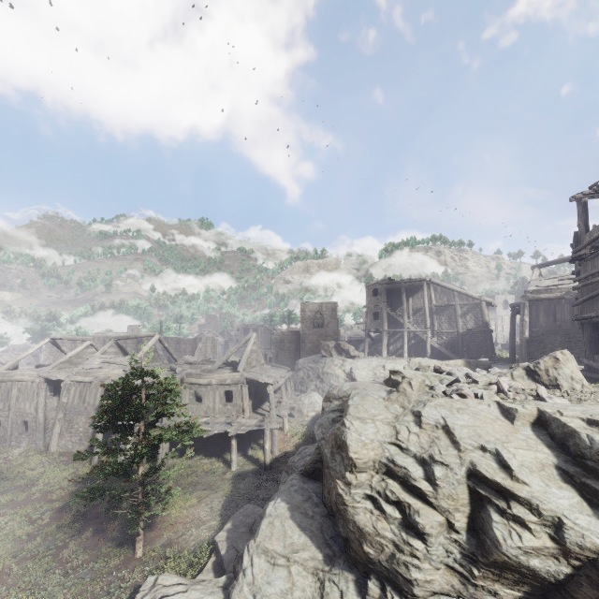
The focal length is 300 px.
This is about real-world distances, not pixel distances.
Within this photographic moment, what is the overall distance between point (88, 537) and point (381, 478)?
45.5ft

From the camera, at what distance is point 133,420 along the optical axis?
38.1 ft

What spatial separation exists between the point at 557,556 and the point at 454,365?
750 cm

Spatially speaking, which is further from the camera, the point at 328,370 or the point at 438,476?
the point at 328,370

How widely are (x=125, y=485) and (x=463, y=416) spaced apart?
62.7 feet

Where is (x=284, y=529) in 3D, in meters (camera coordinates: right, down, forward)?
(-0.46, 6.91, 9.01)

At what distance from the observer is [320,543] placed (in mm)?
8578

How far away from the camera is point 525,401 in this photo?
336 inches

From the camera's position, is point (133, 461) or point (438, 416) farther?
point (133, 461)

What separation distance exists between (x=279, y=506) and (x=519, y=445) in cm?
725

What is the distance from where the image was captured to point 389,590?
6871mm

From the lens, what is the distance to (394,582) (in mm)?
6855

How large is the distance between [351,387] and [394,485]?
4427mm

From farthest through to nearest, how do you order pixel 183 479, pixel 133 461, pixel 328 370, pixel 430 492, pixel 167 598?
pixel 328 370
pixel 183 479
pixel 133 461
pixel 167 598
pixel 430 492

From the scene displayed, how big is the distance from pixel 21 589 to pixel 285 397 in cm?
1795

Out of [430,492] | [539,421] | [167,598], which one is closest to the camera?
[430,492]

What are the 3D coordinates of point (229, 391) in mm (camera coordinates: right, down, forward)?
(-6137, 8114, 26359)

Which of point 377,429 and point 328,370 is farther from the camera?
point 328,370

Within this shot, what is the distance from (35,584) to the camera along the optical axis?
10.7 meters

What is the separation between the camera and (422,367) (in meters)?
13.0

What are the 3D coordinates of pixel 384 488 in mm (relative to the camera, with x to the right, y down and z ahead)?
(2139, 4762, 7562)

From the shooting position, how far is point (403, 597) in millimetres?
6668

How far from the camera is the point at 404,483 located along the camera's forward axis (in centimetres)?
739
